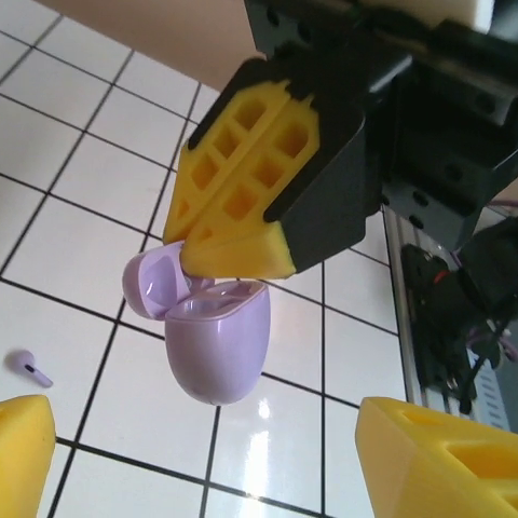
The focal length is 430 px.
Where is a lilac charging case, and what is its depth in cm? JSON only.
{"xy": [217, 323], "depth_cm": 11.2}
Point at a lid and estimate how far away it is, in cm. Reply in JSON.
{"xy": [157, 285], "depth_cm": 12.6}
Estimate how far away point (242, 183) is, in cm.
13.4
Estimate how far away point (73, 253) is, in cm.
37.3
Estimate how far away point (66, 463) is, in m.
0.28
